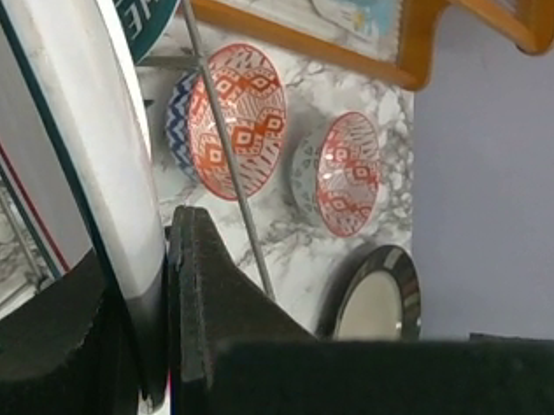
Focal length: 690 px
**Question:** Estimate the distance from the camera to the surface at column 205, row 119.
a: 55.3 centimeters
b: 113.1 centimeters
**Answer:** a: 55.3 centimeters

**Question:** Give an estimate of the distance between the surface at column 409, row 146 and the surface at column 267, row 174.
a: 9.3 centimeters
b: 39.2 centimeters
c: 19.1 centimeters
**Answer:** b: 39.2 centimeters

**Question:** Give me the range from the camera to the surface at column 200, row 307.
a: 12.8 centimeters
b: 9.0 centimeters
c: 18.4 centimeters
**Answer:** b: 9.0 centimeters

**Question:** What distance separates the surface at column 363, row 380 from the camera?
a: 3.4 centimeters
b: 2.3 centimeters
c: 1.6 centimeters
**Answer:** a: 3.4 centimeters

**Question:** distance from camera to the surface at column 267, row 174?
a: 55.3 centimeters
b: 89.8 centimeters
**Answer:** a: 55.3 centimeters

